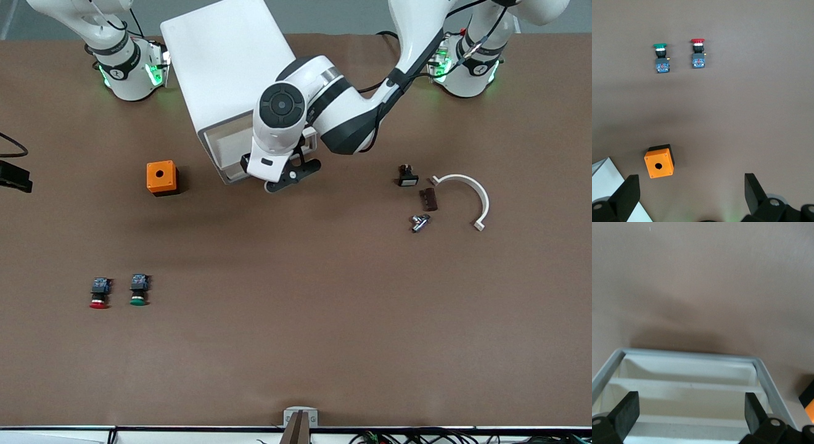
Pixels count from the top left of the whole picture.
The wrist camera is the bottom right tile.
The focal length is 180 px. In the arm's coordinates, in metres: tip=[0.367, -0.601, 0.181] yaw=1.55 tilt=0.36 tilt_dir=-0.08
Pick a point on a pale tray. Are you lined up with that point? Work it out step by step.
Pale tray: pixel (693, 374)
Going straight down, the gripper lands at: (699, 323)
Offset right in the image: about -0.014 m
Offset up in the image: about -0.098 m
Image right, in the arm's axes = (cos(yaw), sin(yaw)) = (cos(1.55), sin(1.55)) = (0.021, 1.000)
Image up, in the arm's axes = (-sin(yaw), cos(yaw)) = (-1.000, 0.021)
Move = offset right * image right + offset up * image up = -0.014 * (0.021, 1.000) + (-0.098) * (-1.000, 0.021) = (0.098, -0.016) m
Target = tip + move = (0.367, -0.601) + (0.098, -0.016) = (0.465, -0.617) m
Distance to move = sqrt(0.098^2 + (-0.016)^2) = 0.099 m
Lined up (within 0.02 m)? 0.099 >= 0.02, so no
